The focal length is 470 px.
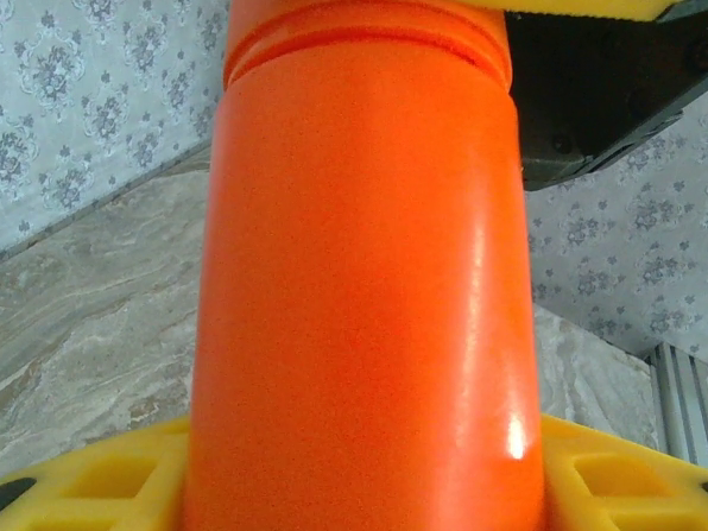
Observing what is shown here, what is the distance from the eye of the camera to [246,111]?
0.204ft

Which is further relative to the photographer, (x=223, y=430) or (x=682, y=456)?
(x=682, y=456)

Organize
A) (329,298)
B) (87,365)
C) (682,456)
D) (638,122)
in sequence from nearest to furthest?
(329,298), (638,122), (87,365), (682,456)

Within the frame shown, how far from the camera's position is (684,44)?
0.285 ft

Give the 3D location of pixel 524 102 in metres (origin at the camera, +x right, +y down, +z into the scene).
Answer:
(0.044, -0.042, 0.119)

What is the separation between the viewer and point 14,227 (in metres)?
0.463

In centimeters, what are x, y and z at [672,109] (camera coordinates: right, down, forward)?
(6.7, -3.3, 9.6)

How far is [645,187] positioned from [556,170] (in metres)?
0.568

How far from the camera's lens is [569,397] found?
1.806 feet

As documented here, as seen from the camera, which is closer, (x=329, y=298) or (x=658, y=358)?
(x=329, y=298)

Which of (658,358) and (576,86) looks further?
(658,358)

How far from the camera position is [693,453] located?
546 mm

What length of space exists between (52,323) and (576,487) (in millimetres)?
476

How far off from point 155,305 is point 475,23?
0.469 metres

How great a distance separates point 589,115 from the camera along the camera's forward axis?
11.4 centimetres

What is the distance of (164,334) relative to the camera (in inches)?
17.79

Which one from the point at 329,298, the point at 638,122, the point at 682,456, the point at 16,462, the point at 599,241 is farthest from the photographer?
the point at 599,241

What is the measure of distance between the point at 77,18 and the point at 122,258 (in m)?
0.231

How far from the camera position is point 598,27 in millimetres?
106

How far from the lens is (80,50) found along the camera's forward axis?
0.433 metres

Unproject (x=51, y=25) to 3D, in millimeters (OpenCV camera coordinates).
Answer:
(-260, -206, 395)

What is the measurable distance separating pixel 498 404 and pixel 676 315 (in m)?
0.750

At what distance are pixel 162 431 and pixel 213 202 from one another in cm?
3.7
